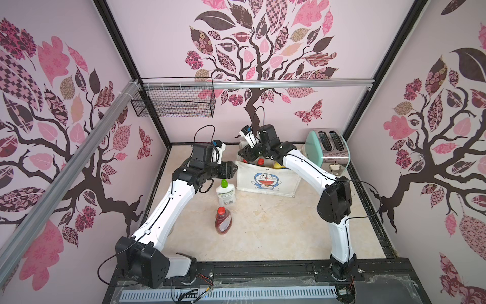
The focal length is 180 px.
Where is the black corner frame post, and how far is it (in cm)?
(137, 76), 88.9 cm
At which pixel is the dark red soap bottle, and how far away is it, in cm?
(223, 221), 77.4 cm
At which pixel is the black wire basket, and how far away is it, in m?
(195, 94), 0.959 m
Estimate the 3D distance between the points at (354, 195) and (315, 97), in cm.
57.5
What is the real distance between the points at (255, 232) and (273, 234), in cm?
8.7
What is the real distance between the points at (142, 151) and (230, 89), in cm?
58.2
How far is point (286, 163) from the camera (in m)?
0.646
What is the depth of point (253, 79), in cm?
95.1
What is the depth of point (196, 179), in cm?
53.9
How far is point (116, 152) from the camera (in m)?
0.793
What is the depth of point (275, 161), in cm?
66.5
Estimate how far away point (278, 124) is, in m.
1.194
